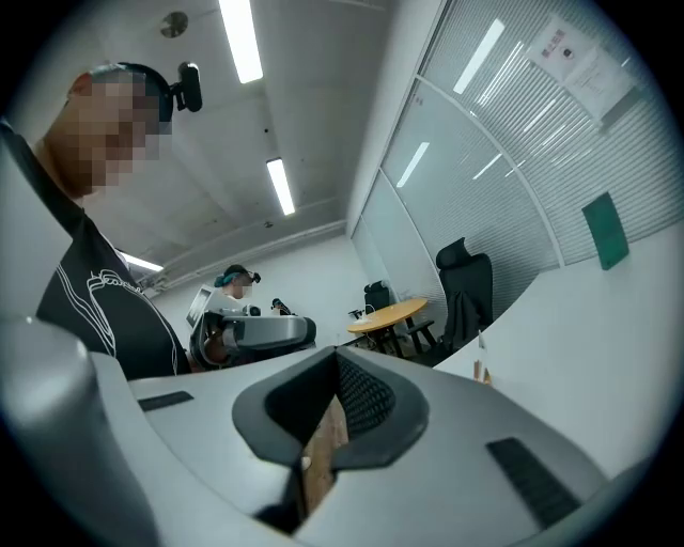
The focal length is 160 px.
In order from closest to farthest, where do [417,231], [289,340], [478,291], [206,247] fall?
[289,340] < [478,291] < [417,231] < [206,247]

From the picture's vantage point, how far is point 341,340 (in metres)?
3.78

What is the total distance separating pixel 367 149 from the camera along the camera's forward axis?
1866 mm

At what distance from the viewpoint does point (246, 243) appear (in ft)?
13.63

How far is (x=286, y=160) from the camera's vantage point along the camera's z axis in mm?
2639

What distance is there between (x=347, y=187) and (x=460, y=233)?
2449mm

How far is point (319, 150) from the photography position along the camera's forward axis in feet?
8.63

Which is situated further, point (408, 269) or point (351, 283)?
point (351, 283)

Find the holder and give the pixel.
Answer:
[483, 373]

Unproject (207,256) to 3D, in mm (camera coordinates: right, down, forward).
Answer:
(-3827, -371, 3928)

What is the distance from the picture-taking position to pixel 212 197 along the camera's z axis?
8.691 feet

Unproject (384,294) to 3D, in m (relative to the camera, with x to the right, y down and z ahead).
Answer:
(0.850, 0.470, 2.988)

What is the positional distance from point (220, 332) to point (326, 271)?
3.91 m

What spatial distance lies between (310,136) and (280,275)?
3154 millimetres

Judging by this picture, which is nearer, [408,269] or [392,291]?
[408,269]

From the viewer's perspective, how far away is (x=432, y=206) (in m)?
1.33

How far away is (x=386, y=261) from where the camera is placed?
104.72 inches

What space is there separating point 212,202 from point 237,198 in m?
0.57
